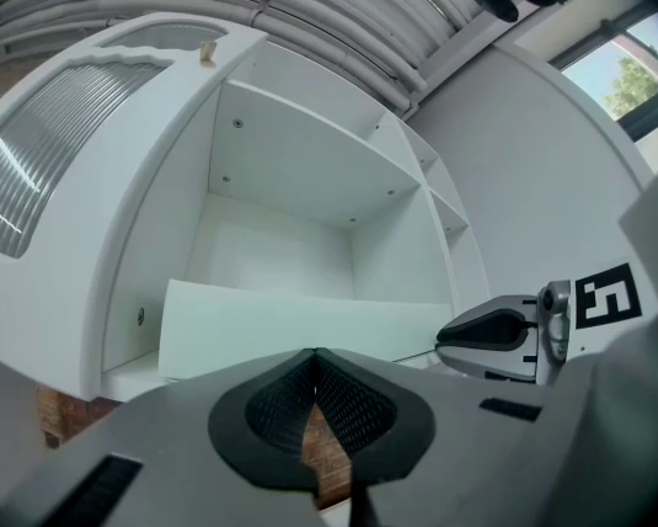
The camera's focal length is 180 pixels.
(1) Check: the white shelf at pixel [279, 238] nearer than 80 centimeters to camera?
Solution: yes
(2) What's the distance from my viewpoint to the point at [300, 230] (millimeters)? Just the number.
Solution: 447
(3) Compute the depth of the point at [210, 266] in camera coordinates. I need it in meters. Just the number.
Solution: 0.312
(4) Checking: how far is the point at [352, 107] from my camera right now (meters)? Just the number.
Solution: 0.455
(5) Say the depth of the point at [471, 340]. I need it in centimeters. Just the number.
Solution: 18.0
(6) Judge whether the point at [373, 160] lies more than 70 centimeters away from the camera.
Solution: no
